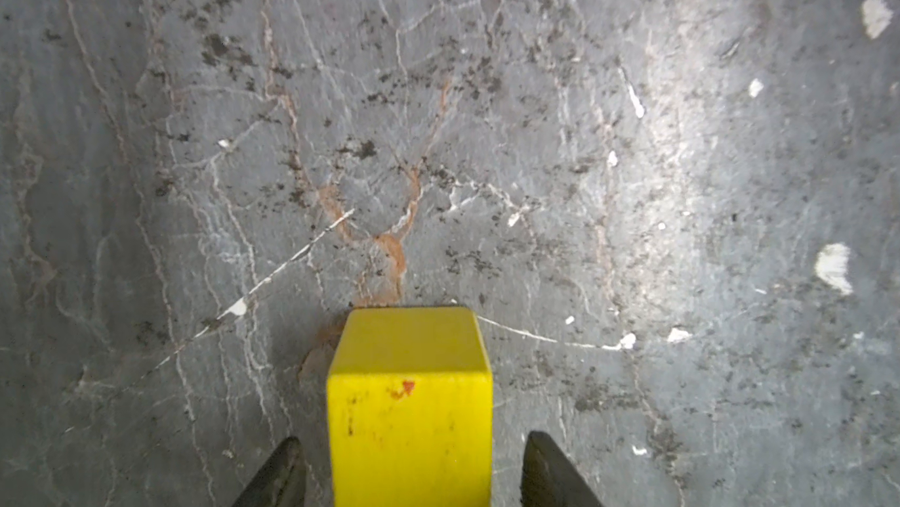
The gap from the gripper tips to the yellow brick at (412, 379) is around 1.2 in.
